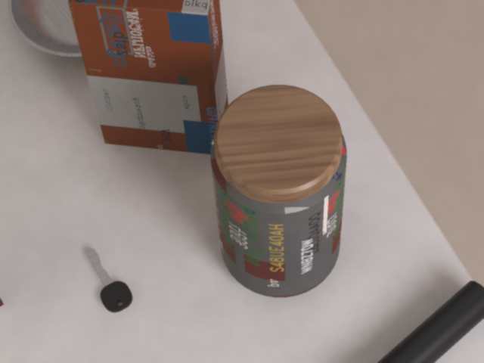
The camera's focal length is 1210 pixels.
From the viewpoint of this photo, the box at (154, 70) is 79.8cm away.
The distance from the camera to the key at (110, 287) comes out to 83.3cm.
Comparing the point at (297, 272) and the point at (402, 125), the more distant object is the point at (402, 125).
